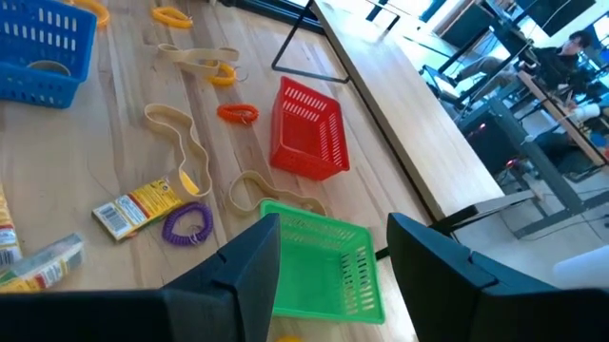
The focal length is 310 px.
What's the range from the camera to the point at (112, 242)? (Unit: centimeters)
The depth is 28.3 cm.
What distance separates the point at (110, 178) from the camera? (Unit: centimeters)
Roughly 31.4 cm.
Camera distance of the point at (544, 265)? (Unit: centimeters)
Maybe 272.7 cm.
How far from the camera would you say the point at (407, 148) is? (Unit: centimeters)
Depth: 38.3 cm.
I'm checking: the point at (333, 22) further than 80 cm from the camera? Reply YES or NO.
NO.
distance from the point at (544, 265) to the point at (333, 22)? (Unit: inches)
Roughly 127.0 in in a straight line.
